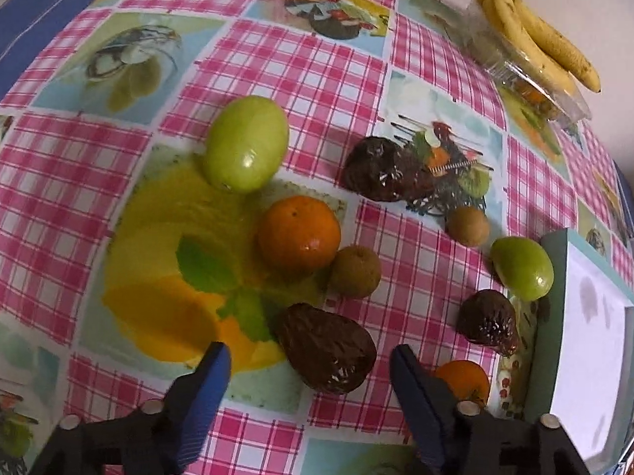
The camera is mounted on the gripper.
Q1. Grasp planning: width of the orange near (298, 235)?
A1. A grasp on the orange near (298, 235) requires a jaw opening of about 0.036 m.

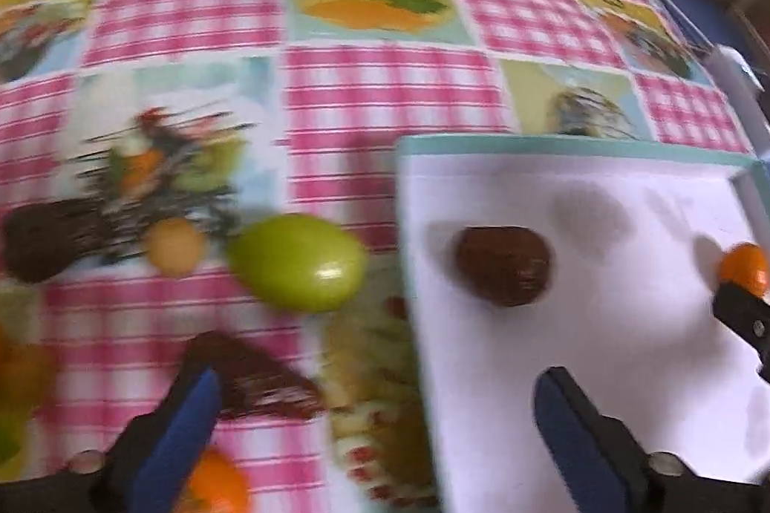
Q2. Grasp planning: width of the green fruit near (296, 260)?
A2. A grasp on the green fruit near (296, 260) requires a jaw opening of about 0.037 m.

